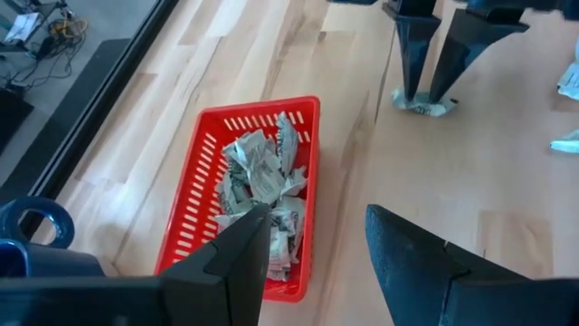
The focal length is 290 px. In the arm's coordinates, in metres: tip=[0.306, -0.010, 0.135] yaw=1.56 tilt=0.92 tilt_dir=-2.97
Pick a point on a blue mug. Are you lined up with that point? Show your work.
Blue mug: at (29, 259)
Spot straight below the gripper: (347, 280)
Error right in the image ≈ -0.221 m
Error up in the image ≈ 0.011 m
Image right, in the arm's axes = (cos(yaw), sin(yaw)) = (cos(1.56), sin(1.56)) = (0.011, 1.000)
Image up, in the arm's axes = (-sin(yaw), cos(yaw)) = (-1.000, 0.011)
Move = error right * image right + error up * image up = -0.221 * (0.011, 1.000) + 0.011 * (-1.000, 0.011) = (-0.013, -0.221) m
Target = tip + move = (0.306, -0.010) + (-0.013, -0.221) = (0.293, -0.231) m
Length of the move = sqrt((-0.013)^2 + (-0.221)^2) = 0.221 m
Lined up (within 0.02 m)? 0.221 >= 0.02, so no
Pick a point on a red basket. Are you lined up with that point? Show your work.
Red basket: at (226, 121)
Spot straight below the gripper: (347, 280)
Error right in the image ≈ -0.094 m
Error up in the image ≈ 0.135 m
Image right, in the arm's axes = (cos(yaw), sin(yaw)) = (cos(1.56), sin(1.56)) = (0.011, 1.000)
Image up, in the arm's axes = (-sin(yaw), cos(yaw)) = (-1.000, 0.011)
Move = error right * image right + error up * image up = -0.094 * (0.011, 1.000) + 0.135 * (-1.000, 0.011) = (-0.136, -0.093) m
Target = tip + move = (0.306, -0.010) + (-0.136, -0.093) = (0.170, -0.103) m
Length of the move = sqrt((-0.136)^2 + (-0.093)^2) = 0.165 m
Lined up (within 0.02 m)? 0.165 >= 0.02, so no
